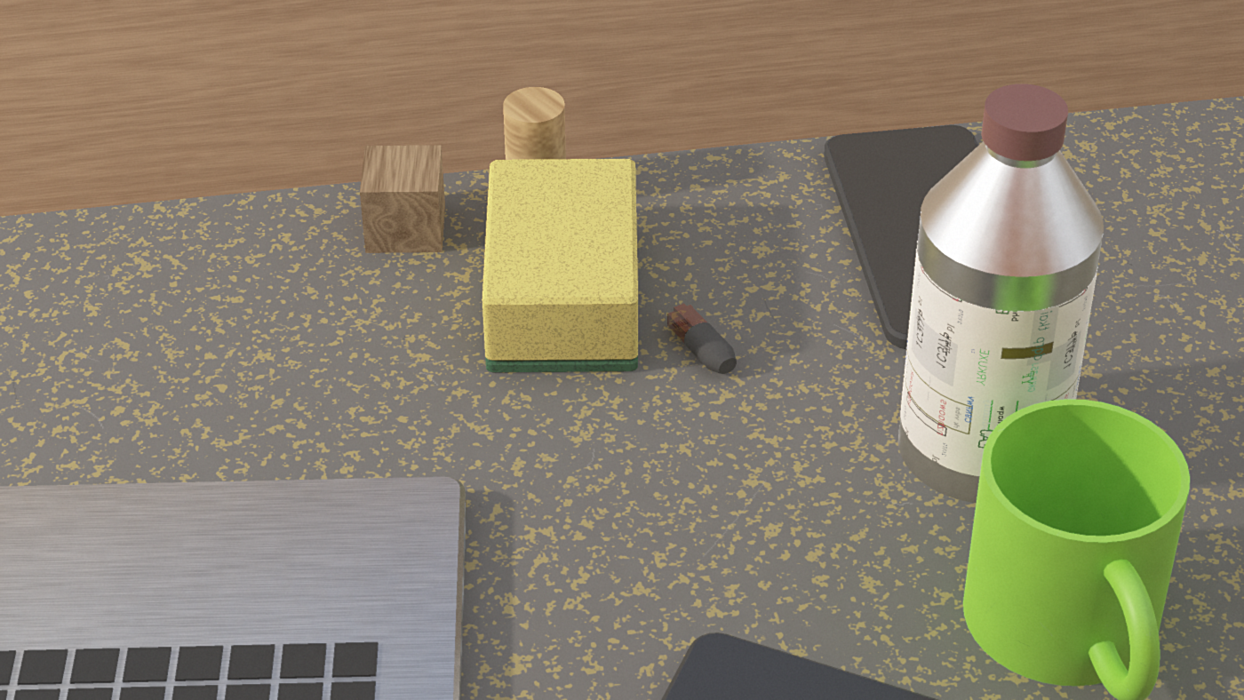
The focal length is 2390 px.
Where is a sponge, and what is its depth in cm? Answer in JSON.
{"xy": [561, 266], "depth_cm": 100.0}
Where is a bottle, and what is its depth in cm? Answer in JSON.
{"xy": [997, 290], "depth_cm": 87.9}
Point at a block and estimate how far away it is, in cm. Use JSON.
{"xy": [402, 199], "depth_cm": 105.2}
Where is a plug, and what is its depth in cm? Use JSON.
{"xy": [702, 339], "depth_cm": 100.9}
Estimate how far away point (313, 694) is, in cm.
86.1
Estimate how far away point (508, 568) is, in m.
0.926
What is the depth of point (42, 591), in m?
0.901
